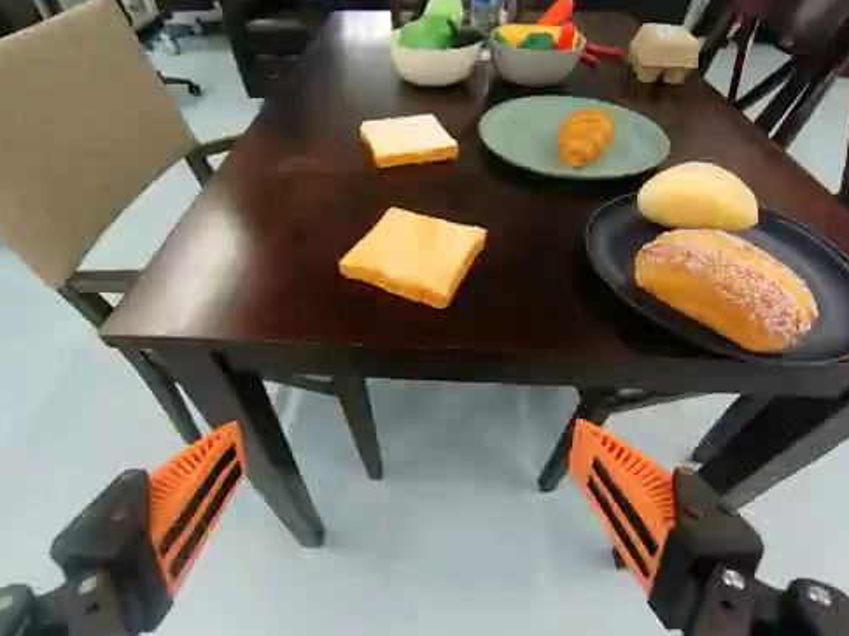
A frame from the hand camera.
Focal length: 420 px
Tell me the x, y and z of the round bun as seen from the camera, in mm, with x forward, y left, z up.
[413, -291, 151]
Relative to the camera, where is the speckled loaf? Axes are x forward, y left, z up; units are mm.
[325, -253, 50]
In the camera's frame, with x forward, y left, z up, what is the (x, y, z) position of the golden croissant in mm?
[531, -229, 274]
